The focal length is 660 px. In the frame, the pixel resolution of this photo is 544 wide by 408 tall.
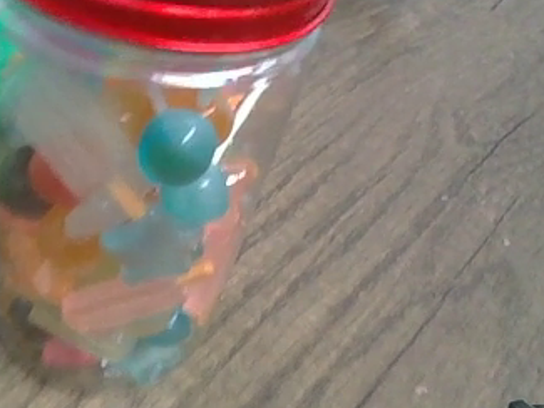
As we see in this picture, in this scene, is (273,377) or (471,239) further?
(471,239)

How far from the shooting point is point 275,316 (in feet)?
0.67

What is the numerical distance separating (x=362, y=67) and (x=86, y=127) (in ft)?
0.75

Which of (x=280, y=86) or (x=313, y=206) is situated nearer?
(x=280, y=86)

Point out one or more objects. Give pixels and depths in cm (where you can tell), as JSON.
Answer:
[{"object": "clear jar", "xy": [19, 81]}, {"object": "candies", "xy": [107, 231], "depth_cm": 12.7}]

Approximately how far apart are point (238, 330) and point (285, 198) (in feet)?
0.20

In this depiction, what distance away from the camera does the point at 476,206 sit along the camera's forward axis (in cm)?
27.0

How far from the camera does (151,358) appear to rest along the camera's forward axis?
0.16 m

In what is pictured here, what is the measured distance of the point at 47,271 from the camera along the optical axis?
140 millimetres

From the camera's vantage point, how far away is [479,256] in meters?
0.25

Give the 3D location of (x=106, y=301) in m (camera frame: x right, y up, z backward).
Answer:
(-0.037, -0.022, -0.142)

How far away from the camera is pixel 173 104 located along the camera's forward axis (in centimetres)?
10.7

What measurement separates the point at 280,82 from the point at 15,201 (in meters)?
0.06

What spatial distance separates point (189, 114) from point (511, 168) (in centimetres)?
21.8

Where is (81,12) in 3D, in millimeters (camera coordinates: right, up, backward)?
(-28, 28, -94)

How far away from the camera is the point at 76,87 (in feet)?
0.35

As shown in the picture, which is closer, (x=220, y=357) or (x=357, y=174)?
(x=220, y=357)

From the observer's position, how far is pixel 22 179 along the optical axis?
127mm
